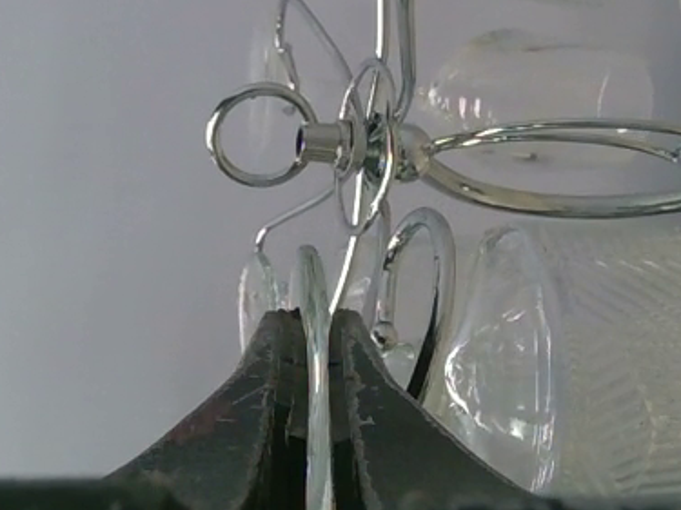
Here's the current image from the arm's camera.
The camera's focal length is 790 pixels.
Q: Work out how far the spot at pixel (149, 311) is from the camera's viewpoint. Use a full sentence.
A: The spot at pixel (149, 311) appears at a camera distance of 55.1 cm.
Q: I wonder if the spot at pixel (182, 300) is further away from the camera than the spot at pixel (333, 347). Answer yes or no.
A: yes
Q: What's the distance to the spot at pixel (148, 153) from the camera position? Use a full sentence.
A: Seen from the camera, the spot at pixel (148, 153) lies at a depth of 52.3 cm.
